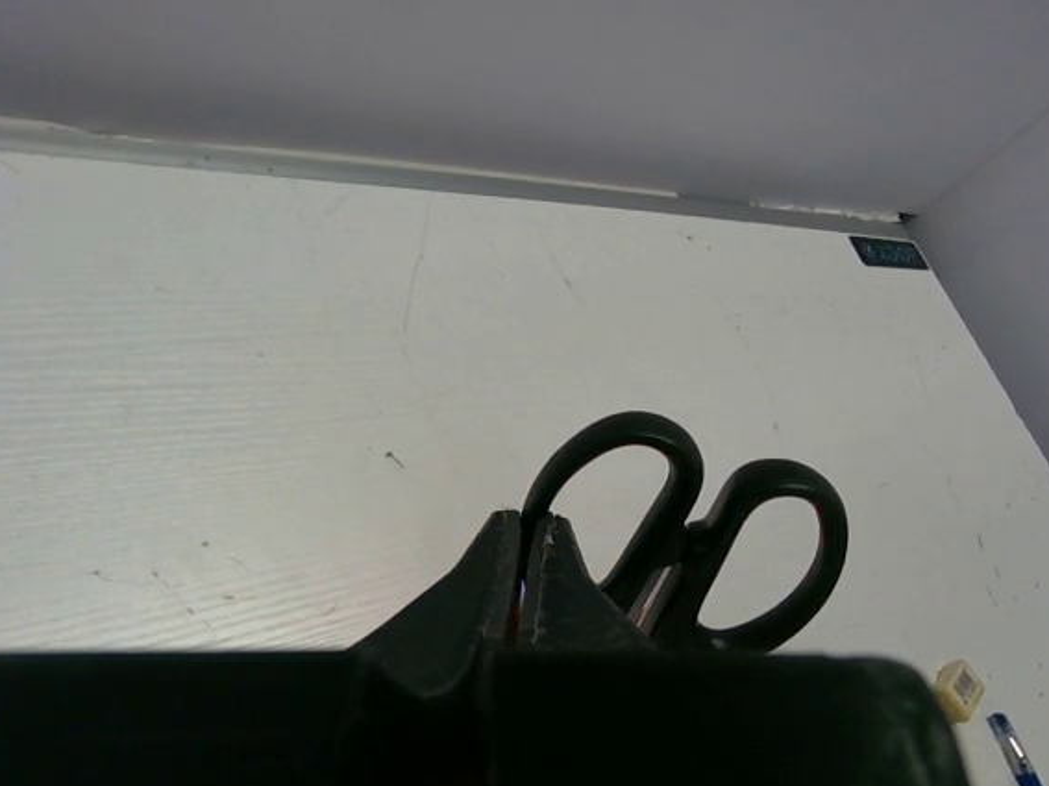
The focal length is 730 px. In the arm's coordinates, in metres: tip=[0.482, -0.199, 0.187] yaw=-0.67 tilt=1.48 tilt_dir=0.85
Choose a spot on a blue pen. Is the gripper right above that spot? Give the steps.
Blue pen: pixel (1012, 749)
Spot straight below the gripper: (330, 710)
Offset right in the picture ≈ 0.409 m
Offset up in the picture ≈ 0.022 m, ignoring height (the point only appears below the landing spot because of the viewpoint)
Picture right, in the arm's axes = (cos(yaw), sin(yaw)) = (cos(-0.67), sin(-0.67)) = (0.784, -0.621)
Picture up, in the arm's axes = (-sin(yaw), cos(yaw)) = (0.621, 0.784)
Move = offset right × picture right + offset up × picture up = 0.409 × (0.784, -0.621) + 0.022 × (0.621, 0.784) = (0.334, -0.237) m
Goal = tip + move = (0.482, -0.199) + (0.334, -0.237) = (0.816, -0.436) m
Distance to move = √(0.334² + (-0.237)²) = 0.410 m
Lined up (within 0.02 m)? 0.410 ≥ 0.02, so no
